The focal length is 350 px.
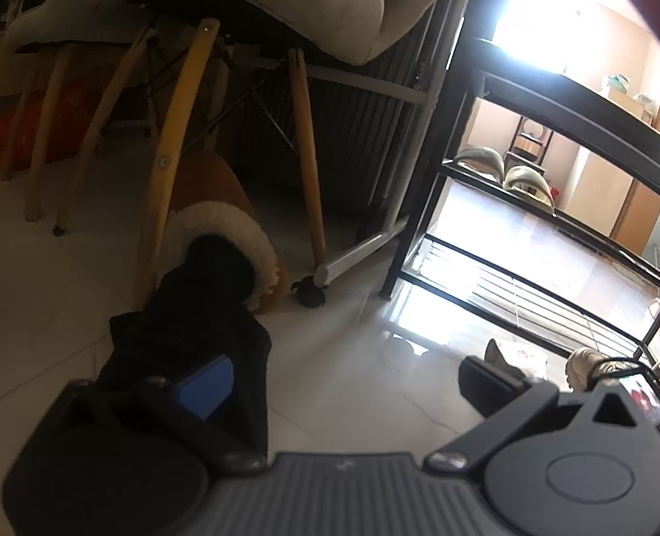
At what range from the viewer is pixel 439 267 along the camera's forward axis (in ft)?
2.752

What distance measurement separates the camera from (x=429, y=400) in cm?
42.1

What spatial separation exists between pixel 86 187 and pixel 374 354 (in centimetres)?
78.5

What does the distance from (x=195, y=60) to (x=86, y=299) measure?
34.0 cm

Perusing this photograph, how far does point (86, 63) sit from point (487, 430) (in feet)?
3.986

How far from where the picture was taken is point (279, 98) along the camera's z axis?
755 mm

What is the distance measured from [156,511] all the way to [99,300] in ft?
1.534

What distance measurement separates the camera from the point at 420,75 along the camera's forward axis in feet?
2.032

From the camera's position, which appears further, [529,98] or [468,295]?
[468,295]

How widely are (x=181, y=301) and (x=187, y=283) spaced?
3.3 centimetres

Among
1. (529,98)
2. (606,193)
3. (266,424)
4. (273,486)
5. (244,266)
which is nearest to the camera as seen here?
(273,486)

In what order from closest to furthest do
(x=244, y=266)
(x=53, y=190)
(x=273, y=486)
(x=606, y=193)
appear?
1. (x=273, y=486)
2. (x=244, y=266)
3. (x=53, y=190)
4. (x=606, y=193)

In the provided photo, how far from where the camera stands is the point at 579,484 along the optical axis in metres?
0.042

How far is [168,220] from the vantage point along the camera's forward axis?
1.264 ft

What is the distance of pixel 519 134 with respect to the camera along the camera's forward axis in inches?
103.51

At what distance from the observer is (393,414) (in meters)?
0.386

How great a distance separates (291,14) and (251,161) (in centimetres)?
61.7

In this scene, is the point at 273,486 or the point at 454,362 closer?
the point at 273,486

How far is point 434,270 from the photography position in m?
0.816

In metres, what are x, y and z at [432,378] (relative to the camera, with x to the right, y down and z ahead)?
(0.144, 0.157, 0.463)

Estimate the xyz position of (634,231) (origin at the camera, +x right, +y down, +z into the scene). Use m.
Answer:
(2.384, -0.302, 1.965)

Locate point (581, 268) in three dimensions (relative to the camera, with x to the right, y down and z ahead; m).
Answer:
(1.302, -0.003, 1.482)
